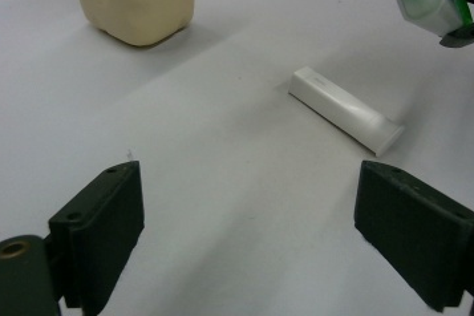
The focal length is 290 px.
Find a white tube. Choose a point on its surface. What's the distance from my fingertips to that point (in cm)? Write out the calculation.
Where the fingertips would meet: at (251, 175), depth ≈ 11.4 cm
White tube: at (372, 129), depth ≈ 19.9 cm
Forward = object depth - fingertip depth = 19.9 - 11.4 = 8.5 cm
Right of the fingertips ≈ 9.1 cm
Down from the fingertips ≈ -2.7 cm
Distance = √(forward² + right² + down²) = √(8.5² + 9.1² + (-2.7)²) = 12.7 cm
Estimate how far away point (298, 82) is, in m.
0.230
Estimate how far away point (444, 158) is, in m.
0.218
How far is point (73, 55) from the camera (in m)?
0.246
